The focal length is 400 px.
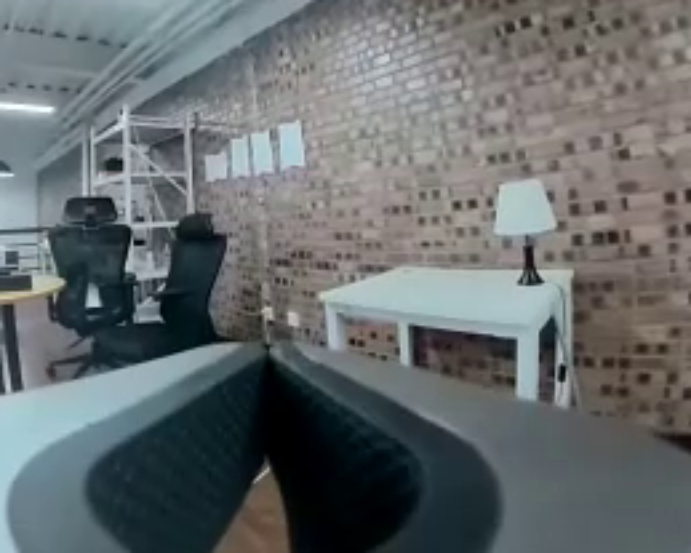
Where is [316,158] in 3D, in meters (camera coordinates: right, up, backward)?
(-0.157, 0.655, -2.232)

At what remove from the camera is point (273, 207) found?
8.301 feet

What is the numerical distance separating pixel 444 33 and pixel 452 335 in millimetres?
1367

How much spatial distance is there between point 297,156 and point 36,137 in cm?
454.7

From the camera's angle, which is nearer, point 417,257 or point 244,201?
point 417,257

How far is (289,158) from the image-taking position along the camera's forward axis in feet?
7.726

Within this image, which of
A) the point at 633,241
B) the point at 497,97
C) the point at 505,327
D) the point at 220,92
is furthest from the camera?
the point at 220,92

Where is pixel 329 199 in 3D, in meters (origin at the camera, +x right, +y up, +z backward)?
(-0.083, 0.420, -2.232)

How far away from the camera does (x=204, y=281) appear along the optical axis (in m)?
2.143

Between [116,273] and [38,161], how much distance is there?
12.926 feet

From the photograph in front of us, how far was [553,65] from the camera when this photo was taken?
4.552ft

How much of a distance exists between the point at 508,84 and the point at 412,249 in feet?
2.833

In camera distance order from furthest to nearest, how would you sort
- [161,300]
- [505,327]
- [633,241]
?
[161,300] → [633,241] → [505,327]

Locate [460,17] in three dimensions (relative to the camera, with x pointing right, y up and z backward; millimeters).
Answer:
(558, 1093, -1540)

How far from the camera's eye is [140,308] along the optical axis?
2.909m

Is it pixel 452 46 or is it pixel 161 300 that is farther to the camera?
pixel 161 300

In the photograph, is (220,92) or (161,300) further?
(220,92)

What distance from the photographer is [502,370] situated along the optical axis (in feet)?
5.966

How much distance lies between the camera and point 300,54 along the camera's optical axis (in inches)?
84.09

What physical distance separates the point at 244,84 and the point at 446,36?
1.505 m

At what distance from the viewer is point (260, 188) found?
2.582m

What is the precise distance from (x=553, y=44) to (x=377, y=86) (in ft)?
2.809

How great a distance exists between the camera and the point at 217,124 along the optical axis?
2769 millimetres
